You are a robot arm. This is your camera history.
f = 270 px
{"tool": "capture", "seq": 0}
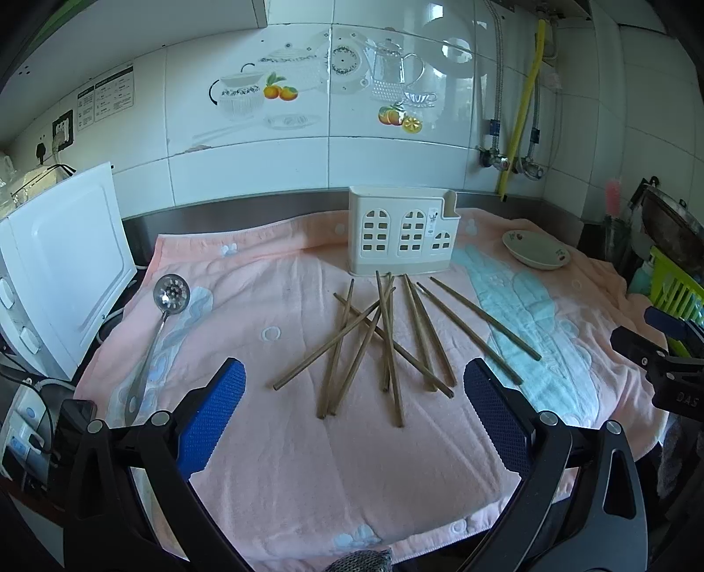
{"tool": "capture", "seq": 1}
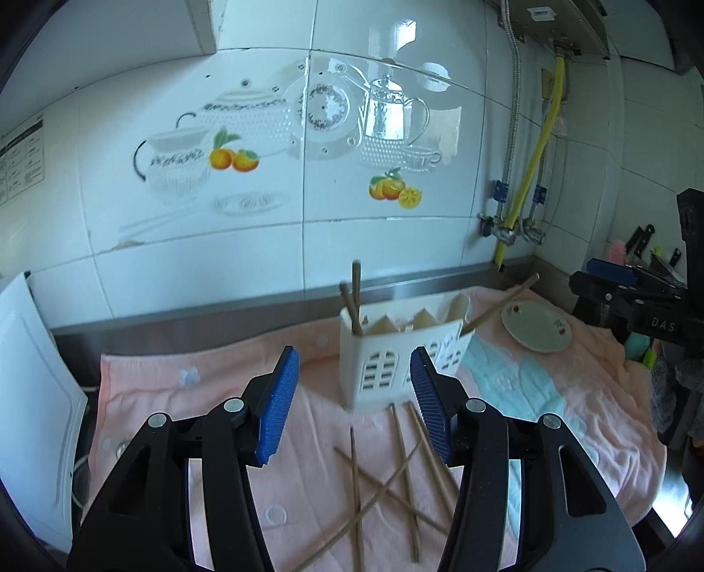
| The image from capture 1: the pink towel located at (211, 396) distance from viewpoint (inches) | 13.3 |
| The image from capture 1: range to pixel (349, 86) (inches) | 11.8 |
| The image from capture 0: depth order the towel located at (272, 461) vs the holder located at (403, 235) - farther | holder |
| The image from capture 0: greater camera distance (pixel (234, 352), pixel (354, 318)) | pixel (354, 318) |
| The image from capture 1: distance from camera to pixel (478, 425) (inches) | 2.6 |
